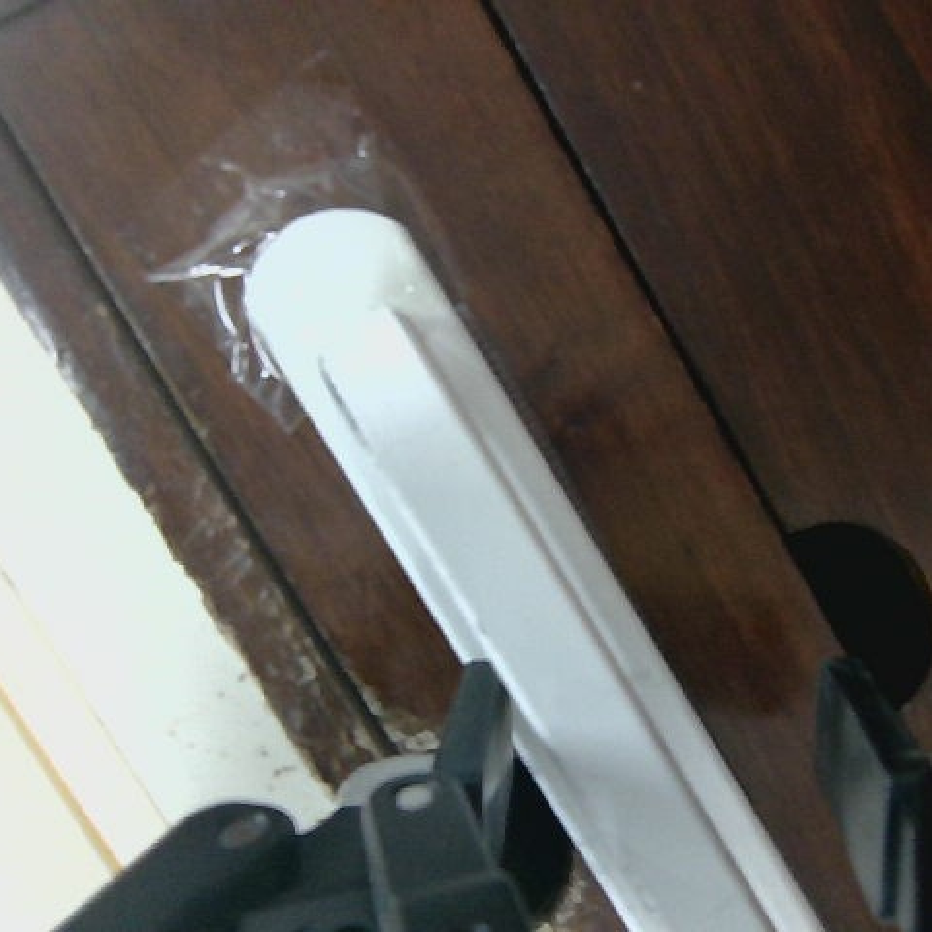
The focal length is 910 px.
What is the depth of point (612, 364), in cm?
16.2
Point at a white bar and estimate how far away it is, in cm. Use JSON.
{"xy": [364, 334], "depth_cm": 13.7}
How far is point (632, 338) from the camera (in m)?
0.16
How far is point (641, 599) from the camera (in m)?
0.16
